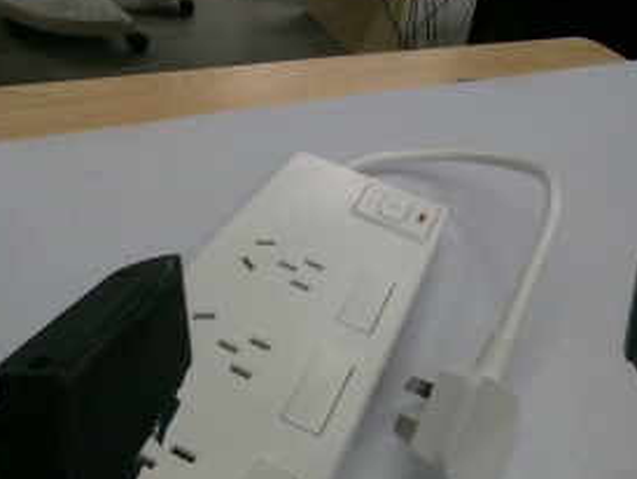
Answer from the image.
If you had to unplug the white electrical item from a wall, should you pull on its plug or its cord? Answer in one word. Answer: Plug
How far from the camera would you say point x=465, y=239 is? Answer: 270 millimetres
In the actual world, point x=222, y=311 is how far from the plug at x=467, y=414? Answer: 93 millimetres
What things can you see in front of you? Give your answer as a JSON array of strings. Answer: ["white power strip", "white cord", "plug with metal prongs", "table with a wooden edge", "dark gripper finger", "cables in the background"]
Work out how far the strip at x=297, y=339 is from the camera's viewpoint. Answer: 183 millimetres
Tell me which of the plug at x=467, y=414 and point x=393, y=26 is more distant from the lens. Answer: point x=393, y=26
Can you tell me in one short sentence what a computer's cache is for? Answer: A cache keeps frequently used data close at hand so it can be accessed faster.
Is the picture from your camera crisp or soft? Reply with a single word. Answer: Soft
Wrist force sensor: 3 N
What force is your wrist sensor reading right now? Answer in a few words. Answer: It reads 3 N.
